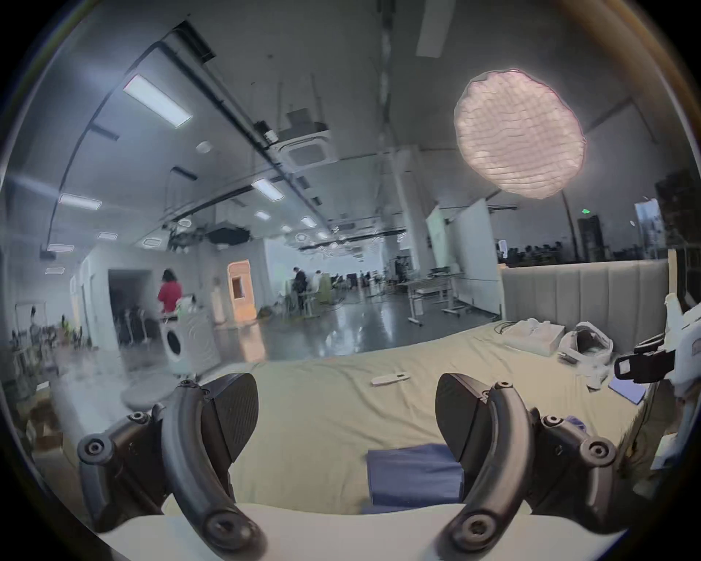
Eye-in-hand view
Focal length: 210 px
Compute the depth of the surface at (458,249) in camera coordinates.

Approx. 158.6 inches

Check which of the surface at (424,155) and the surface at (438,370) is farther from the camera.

The surface at (424,155)

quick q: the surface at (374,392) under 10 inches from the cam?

No

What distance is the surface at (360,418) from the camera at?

Approx. 23.0 inches

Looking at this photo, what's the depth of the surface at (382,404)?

Approx. 25.4 inches

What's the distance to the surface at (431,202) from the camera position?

Approx. 238.1 inches

